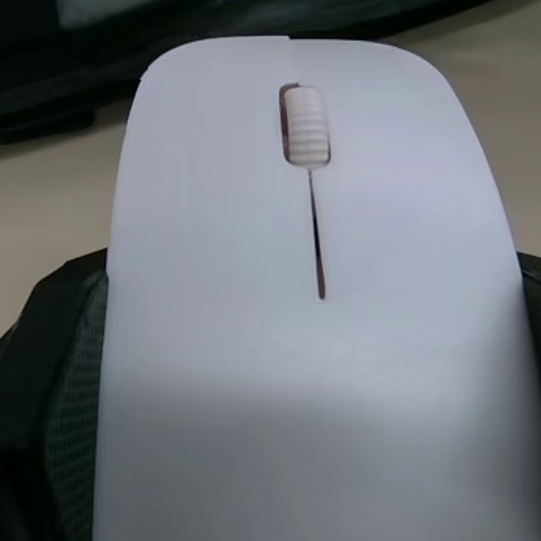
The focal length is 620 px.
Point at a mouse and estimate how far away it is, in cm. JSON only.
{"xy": [321, 399], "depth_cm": 6.9}
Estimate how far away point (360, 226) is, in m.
0.080
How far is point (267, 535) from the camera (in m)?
0.064
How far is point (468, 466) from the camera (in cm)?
6.7
